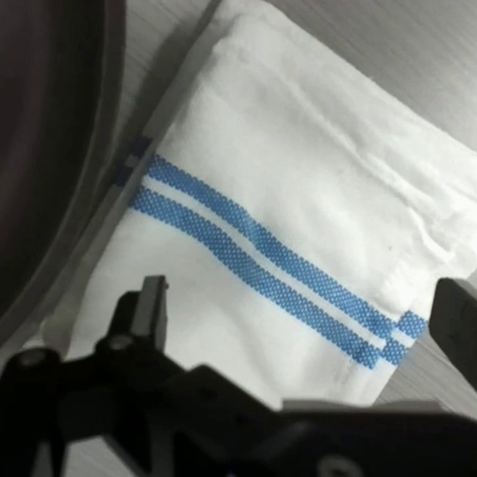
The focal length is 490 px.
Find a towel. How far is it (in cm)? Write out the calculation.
Position in the image: (309, 201)
Edge pixels: (131, 155), (409, 347)
Size in the image = sqrt((409 - 131)**2 + (347 - 155)**2) = 338 px
Physical size ~ 15.8 cm
Depth = focal length * physical size / size in the image = 490 * 15.8 / 338 = 22.9 cm
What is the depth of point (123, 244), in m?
0.209
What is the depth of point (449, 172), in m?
0.220
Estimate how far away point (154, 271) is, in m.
0.212
